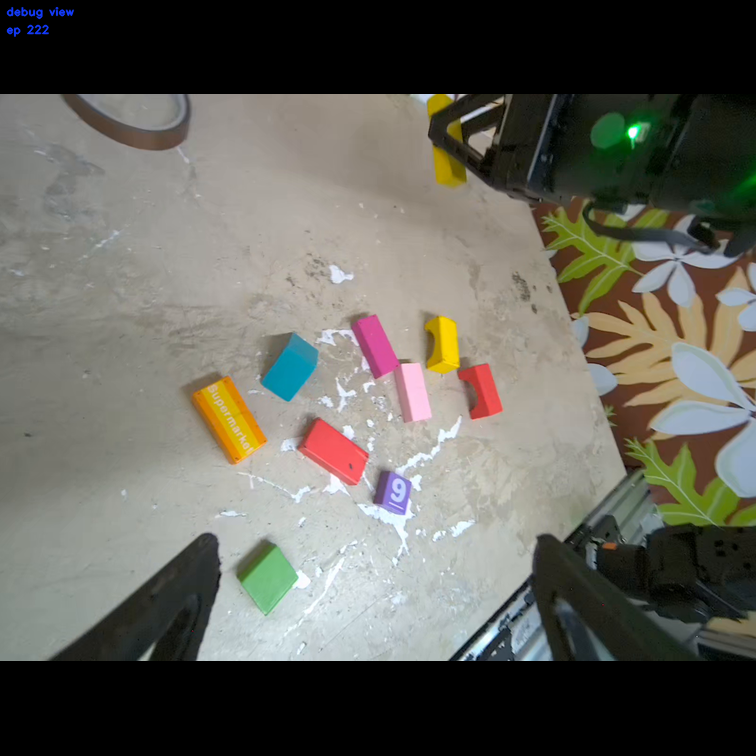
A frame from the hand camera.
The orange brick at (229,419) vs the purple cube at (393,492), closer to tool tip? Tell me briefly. It's the orange brick that's closer.
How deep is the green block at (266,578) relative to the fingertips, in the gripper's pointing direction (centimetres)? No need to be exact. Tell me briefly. I'd say 8 cm.
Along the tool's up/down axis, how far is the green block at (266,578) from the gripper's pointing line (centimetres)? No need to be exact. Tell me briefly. 13 cm down relative to the gripper axis.
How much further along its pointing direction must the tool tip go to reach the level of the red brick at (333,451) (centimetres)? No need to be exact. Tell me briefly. About 16 cm, forward only.
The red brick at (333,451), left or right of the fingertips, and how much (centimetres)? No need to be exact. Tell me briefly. Roughly 3 cm left.
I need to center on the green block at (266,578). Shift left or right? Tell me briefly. It's left for the green block at (266,578).
